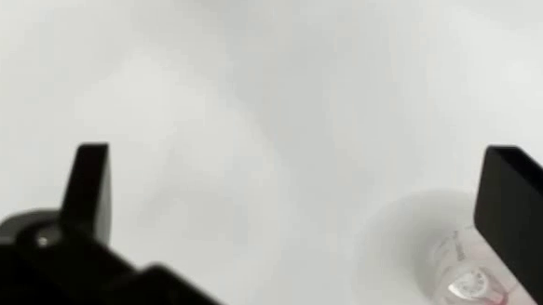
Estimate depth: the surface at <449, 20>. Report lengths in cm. about 53.6 centimetres
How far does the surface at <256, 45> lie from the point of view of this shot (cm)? about 55.3 centimetres
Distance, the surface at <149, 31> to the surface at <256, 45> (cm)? about 9.0 centimetres
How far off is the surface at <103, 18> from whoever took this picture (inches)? about 22.0 inches
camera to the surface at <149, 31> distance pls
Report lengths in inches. about 22.0 inches
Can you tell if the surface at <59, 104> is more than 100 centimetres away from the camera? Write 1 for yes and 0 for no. 0
